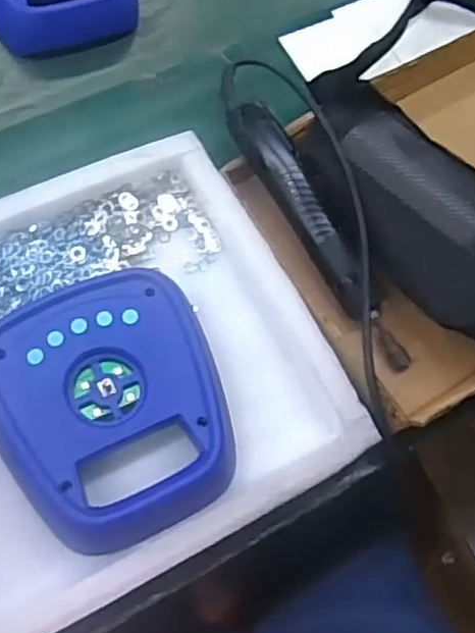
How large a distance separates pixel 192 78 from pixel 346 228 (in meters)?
0.224

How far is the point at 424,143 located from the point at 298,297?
19.4 centimetres

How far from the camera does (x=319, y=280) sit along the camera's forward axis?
0.540 metres

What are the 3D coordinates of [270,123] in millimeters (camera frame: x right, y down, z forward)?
(26, -159, 543)

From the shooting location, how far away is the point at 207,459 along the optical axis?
1.421 ft

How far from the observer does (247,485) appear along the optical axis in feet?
1.499

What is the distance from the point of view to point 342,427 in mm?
477

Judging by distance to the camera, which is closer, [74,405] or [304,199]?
[74,405]

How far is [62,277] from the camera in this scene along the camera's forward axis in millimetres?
498

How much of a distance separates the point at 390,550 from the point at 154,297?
1.202ft

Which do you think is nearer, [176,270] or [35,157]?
[176,270]

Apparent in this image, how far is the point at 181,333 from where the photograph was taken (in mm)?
460

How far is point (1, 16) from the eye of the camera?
0.590 m

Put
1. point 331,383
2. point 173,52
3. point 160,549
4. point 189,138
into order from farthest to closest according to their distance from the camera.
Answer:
point 173,52 > point 189,138 > point 331,383 > point 160,549

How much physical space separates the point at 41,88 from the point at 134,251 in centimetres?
21.2

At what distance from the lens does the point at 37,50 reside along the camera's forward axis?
59.9cm

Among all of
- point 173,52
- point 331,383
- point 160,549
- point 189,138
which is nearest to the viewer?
point 160,549

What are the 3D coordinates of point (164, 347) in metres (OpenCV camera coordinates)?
(-0.052, 0.021, 0.457)

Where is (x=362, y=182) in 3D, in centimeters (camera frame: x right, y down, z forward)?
(9.7, -10.6, 53.0)

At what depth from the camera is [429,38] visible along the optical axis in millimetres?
663

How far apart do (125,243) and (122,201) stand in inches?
1.41

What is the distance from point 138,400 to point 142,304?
0.068 m

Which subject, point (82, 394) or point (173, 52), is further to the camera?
point (173, 52)
